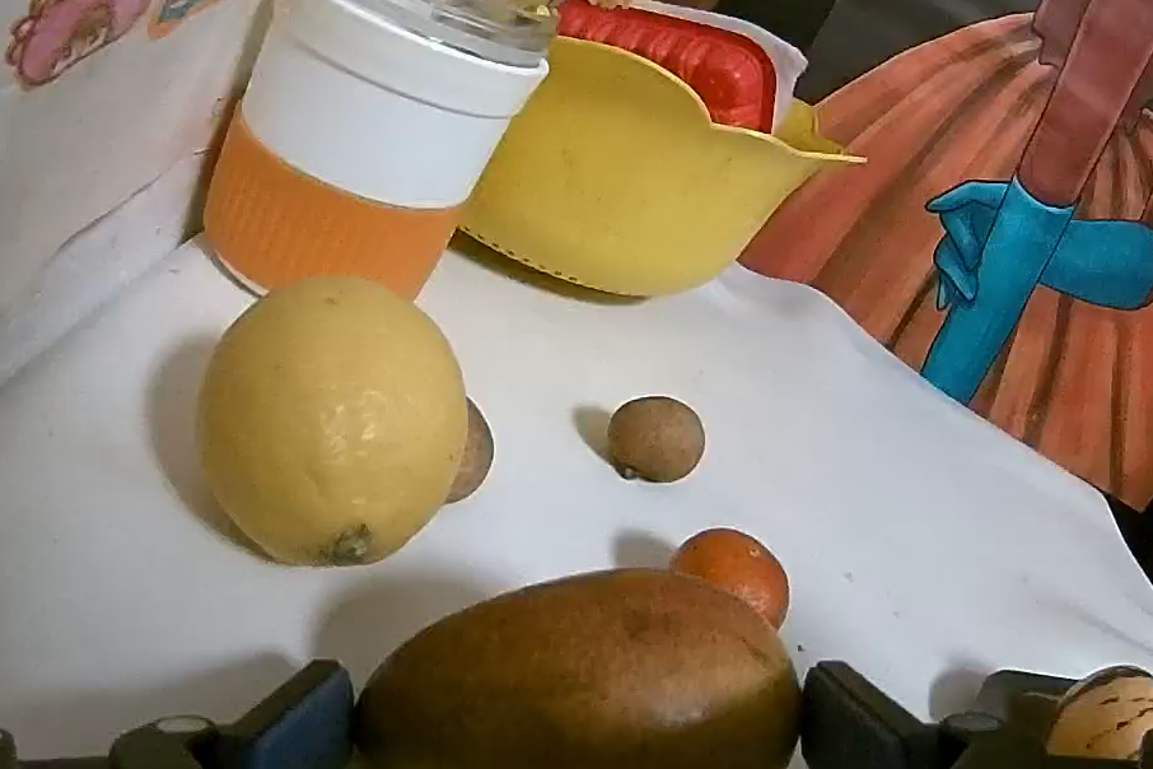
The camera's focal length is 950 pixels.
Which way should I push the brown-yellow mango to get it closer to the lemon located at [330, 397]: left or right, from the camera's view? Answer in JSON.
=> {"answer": "left"}
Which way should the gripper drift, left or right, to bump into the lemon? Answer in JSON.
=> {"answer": "left"}
